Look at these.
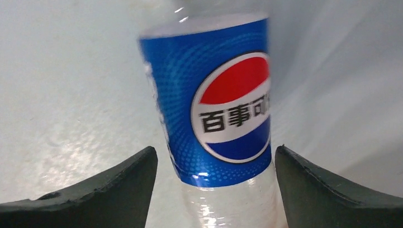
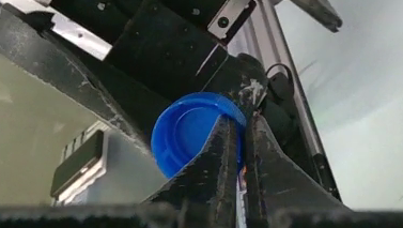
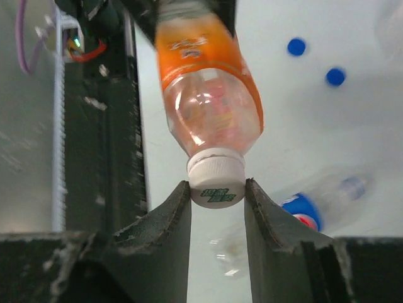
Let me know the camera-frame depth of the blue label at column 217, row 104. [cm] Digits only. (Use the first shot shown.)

10.1

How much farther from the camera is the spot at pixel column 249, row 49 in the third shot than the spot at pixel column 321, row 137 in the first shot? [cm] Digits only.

28.4

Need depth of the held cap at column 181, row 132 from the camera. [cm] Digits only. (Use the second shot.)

14.6

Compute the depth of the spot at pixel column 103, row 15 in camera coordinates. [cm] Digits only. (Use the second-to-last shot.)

23.4

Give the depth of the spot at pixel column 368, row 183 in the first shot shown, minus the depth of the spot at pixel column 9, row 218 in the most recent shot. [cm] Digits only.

-21.8

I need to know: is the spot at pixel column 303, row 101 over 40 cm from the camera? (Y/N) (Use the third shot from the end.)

N

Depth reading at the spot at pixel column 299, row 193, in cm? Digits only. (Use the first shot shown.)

10.0

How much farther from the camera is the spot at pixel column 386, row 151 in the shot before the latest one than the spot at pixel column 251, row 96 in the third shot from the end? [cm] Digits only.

37.2

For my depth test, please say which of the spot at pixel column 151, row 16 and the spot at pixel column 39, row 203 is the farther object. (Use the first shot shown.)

spot at pixel column 151, row 16

